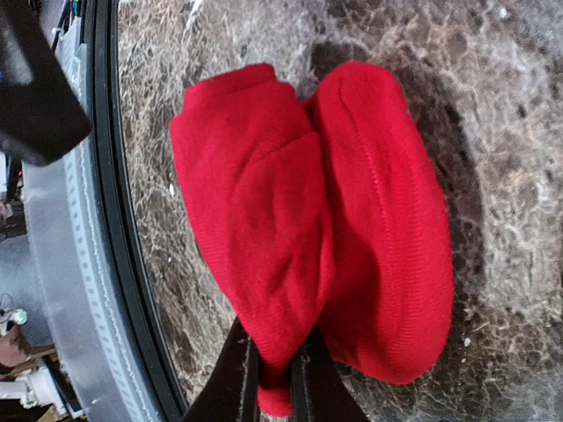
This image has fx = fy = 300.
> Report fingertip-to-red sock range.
3.4 centimetres
